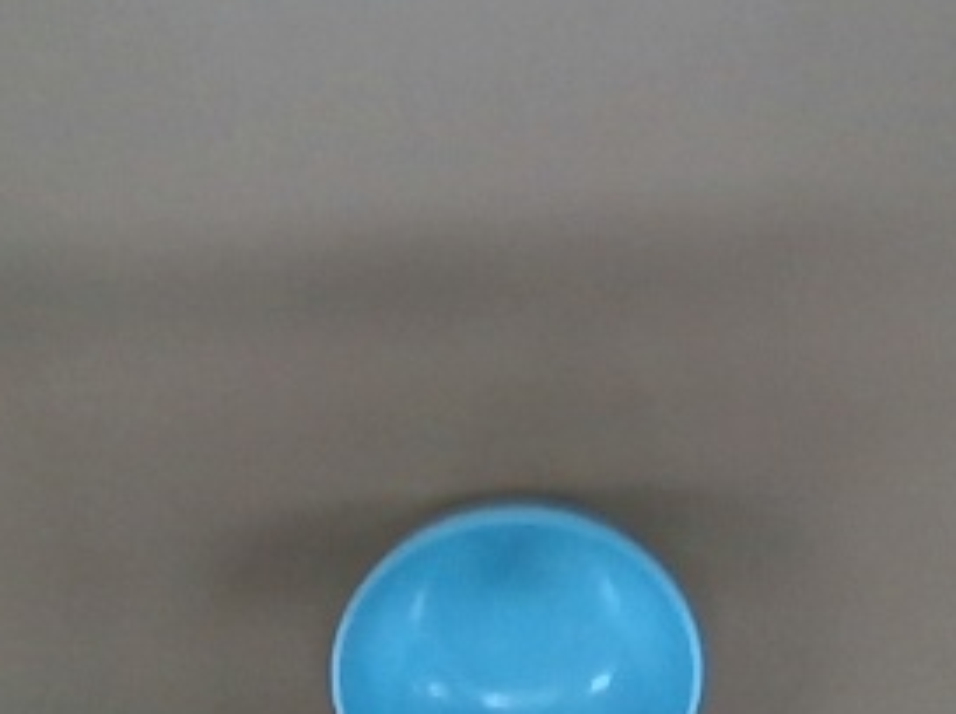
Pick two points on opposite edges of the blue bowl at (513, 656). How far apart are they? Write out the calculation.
Physical size ≈ 13.5 cm
Edge pixels: (334, 670), (702, 670)
Size in the image = 702 − 334 = 368 px
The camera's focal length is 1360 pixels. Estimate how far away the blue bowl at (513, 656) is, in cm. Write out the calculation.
Depth = focal length × physical size / size in the image = 1360 × 13.5 / 368 = 49.9 cm
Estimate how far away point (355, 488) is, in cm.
52.2
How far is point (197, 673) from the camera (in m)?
0.551
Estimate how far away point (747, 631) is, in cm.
54.7
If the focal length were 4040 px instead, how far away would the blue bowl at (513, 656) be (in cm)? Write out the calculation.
Depth = focal length × physical size / size in the image = 4040 × 13.5 / 368 = 148.2 cm
